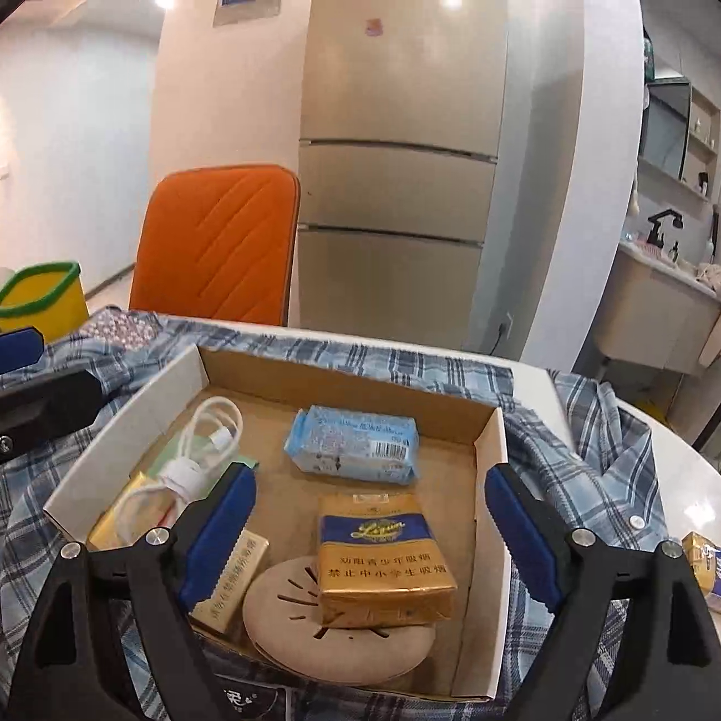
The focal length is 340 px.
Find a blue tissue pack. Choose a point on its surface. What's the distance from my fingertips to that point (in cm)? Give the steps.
Where the fingertips would meet: at (372, 467), depth ~ 12.9 cm
Blue tissue pack: at (332, 441), depth ~ 20.4 cm
Forward = object depth - fingertip depth = 20.4 - 12.9 = 7.5 cm
Right of the fingertips ~ -2.4 cm
Down from the fingertips ~ 0.5 cm
Total distance = sqrt(forward**2 + right**2 + down**2) = sqrt(7.5**2 + (-2.4)**2 + 0.5**2) = 7.9 cm
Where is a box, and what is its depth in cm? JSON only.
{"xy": [461, 434], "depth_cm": 23.7}
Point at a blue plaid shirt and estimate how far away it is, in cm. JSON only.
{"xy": [603, 484], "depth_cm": 19.1}
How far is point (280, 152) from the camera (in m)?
1.143
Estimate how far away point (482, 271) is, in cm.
140.3
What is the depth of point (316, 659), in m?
0.087
